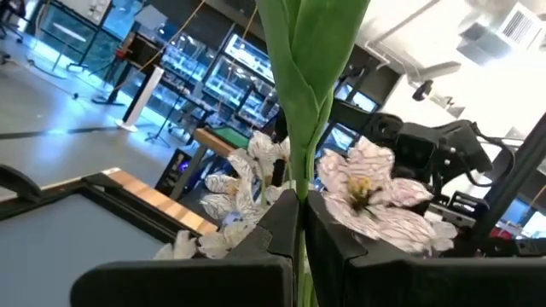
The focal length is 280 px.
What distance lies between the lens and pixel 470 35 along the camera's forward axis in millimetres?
2865

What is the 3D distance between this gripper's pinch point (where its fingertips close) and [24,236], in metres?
0.47

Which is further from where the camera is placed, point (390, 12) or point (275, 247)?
point (390, 12)

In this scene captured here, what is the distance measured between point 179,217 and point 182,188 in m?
1.34

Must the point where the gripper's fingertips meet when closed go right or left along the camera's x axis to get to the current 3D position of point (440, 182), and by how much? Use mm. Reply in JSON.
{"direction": "right", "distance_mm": 192}

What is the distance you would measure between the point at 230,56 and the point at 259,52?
461mm

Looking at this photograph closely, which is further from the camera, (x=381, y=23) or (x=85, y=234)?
(x=381, y=23)

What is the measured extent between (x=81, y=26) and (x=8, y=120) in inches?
103.12

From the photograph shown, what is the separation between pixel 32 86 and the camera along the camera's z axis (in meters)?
3.05

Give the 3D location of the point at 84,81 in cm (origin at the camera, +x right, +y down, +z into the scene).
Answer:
(-291.0, -114.1, 416.6)

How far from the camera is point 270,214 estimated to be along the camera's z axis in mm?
83

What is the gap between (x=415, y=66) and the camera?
4.62 metres

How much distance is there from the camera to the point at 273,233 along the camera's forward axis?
70 mm

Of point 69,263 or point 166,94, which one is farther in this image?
point 166,94

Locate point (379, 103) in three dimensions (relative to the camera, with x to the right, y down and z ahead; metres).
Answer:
(1.788, -0.911, 4.768)

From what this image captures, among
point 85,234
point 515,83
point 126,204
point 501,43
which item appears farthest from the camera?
point 515,83

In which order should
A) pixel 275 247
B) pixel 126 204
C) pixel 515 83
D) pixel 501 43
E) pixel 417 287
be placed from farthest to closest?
pixel 515 83 → pixel 501 43 → pixel 126 204 → pixel 275 247 → pixel 417 287

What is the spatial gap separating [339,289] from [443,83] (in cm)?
523.6

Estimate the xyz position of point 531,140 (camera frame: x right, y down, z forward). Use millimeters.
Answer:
(507, -32, 543)

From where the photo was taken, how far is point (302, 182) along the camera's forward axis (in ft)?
0.33

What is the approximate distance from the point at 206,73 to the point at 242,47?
712 millimetres

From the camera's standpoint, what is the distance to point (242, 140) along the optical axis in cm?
250.7

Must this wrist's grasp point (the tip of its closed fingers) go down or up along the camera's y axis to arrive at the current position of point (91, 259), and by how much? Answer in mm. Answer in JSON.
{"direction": "down", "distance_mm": 138}

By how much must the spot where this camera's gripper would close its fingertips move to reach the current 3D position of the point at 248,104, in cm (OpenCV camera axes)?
(-37.2, -70.9, 357.6)

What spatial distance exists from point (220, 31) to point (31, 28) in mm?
2620

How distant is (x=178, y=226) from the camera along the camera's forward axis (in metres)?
0.61

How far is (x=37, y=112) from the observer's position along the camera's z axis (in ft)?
8.45
